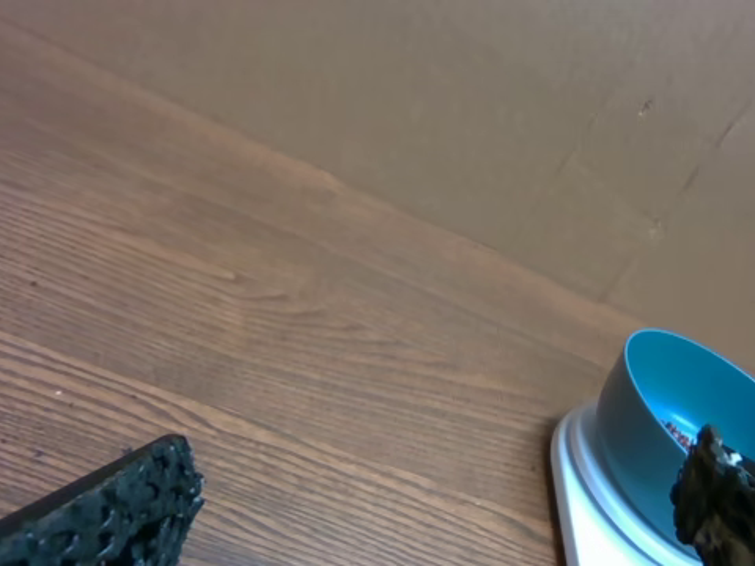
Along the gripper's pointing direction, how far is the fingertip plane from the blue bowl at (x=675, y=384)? about 259 millimeters
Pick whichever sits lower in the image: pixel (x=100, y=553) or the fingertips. pixel (x=100, y=553)
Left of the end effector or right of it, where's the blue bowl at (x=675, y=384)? right
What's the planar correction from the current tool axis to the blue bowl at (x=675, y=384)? 181 millimeters to the right, 177 millimeters down
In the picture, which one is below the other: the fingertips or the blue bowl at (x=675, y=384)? the fingertips
